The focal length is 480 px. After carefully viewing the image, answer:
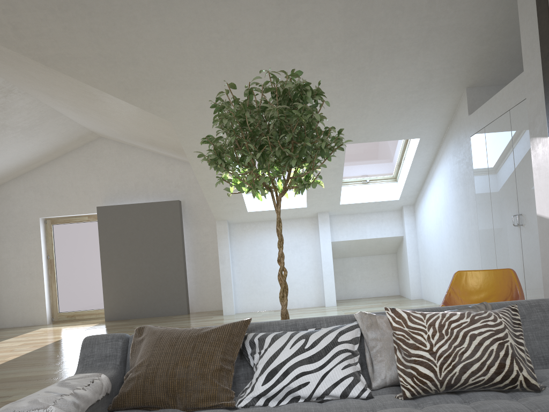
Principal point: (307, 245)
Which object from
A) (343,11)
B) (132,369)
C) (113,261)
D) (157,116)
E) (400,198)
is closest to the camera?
(132,369)

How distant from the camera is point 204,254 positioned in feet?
31.5

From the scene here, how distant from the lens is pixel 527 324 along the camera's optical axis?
7.19 feet

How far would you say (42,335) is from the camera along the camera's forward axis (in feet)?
26.1

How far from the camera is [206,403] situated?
6.21ft

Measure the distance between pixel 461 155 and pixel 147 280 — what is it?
627 centimetres

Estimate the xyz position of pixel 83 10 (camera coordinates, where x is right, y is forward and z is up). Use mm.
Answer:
(-2059, 4384, 2164)

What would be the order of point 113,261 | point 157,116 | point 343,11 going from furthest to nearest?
point 113,261
point 157,116
point 343,11

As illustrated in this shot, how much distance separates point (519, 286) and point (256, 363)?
284 centimetres

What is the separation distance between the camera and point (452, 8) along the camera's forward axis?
4.70m

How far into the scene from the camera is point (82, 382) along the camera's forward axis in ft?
6.08

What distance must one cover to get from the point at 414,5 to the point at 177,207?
611 cm

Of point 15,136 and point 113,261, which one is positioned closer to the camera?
point 15,136

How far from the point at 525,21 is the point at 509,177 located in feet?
4.86

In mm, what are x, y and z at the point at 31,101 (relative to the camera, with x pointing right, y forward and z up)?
(-4215, 7280, 2199)

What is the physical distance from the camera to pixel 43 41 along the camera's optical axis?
4663 mm

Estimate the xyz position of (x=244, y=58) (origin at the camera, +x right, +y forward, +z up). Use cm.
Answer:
(-67, 508, 200)

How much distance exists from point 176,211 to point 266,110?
7.36 metres

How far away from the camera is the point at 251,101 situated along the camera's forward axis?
2.62 m

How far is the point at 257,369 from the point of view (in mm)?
1959

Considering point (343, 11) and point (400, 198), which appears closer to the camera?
point (343, 11)

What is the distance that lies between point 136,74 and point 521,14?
3.84 metres

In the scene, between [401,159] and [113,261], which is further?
[113,261]
